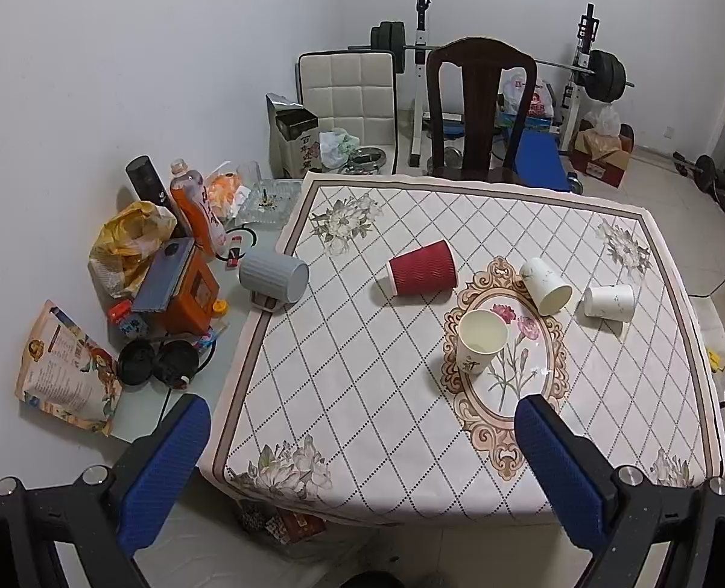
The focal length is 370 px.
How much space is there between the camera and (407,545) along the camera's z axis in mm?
931

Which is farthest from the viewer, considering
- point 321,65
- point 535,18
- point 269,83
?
point 535,18

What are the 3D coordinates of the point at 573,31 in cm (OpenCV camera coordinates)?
(136.1, -167.0, 163.2)

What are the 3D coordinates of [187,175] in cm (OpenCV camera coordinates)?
(-32.6, -22.1, 61.0)

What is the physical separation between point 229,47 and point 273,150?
462 mm

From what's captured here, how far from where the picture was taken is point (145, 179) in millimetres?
570

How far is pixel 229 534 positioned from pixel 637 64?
3.182 metres

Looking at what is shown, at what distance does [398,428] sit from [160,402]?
1.339 feet

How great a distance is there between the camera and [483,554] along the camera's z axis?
89.5 centimetres

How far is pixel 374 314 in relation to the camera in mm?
638

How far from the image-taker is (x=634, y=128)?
6.745 feet

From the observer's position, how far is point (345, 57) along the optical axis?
50.67 inches

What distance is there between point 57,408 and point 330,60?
1.488 metres

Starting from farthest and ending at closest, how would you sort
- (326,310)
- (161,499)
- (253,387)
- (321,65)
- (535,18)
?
(535,18) → (321,65) → (326,310) → (253,387) → (161,499)

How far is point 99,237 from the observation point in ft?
1.689

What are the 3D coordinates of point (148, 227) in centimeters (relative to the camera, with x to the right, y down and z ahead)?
(-39.4, -12.1, 59.2)

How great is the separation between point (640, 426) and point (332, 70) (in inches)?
61.16

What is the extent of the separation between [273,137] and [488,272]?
0.949m

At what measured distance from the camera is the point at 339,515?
0.494 metres

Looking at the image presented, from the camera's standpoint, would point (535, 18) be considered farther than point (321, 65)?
Yes

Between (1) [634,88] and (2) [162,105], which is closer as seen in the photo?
(2) [162,105]

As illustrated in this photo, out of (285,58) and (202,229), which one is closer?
(202,229)

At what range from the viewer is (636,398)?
49.0cm
